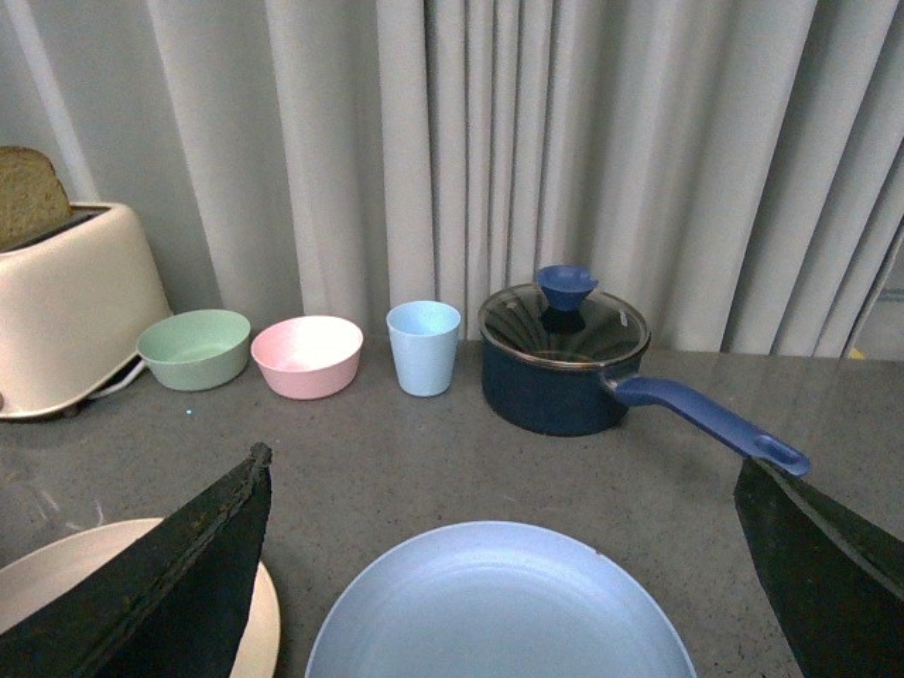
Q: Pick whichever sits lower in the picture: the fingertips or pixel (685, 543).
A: pixel (685, 543)
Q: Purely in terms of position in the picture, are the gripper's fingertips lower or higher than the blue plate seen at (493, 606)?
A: higher
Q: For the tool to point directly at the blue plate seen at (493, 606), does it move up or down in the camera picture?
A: down
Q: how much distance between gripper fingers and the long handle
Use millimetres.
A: 367 mm
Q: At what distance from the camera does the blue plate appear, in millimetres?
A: 379 mm
